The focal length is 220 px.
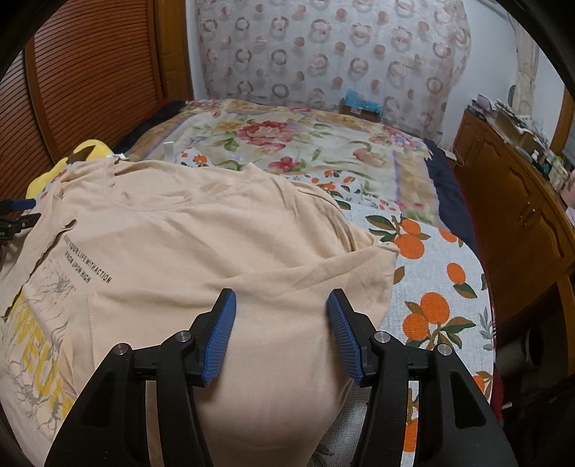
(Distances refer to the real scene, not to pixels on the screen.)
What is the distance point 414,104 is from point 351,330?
1.940m

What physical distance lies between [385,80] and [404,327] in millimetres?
1878

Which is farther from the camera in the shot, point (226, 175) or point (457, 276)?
point (226, 175)

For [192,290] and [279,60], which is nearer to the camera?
[192,290]

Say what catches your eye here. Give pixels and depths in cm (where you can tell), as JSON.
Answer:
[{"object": "patterned curtain", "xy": [334, 50], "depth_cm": 122.4}, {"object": "wooden cabinet", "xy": [514, 201]}, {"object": "blanket", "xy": [435, 287], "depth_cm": 13.0}]

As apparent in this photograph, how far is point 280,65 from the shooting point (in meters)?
1.430

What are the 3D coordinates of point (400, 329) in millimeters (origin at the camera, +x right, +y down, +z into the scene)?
(73, 56, 114)

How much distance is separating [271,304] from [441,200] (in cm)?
77.5

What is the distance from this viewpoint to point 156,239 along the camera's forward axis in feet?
0.500

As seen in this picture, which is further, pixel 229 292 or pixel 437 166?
pixel 437 166

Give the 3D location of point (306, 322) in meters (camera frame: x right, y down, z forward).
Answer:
(0.013, 0.045, 0.113)

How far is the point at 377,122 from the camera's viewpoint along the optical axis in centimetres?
133.1

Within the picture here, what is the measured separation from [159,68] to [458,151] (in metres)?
2.249

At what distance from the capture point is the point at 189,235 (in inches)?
6.06

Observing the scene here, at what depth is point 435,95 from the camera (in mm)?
1150

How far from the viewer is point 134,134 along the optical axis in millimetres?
802

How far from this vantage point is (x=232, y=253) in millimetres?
144

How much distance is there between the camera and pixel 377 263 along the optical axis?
0.125m
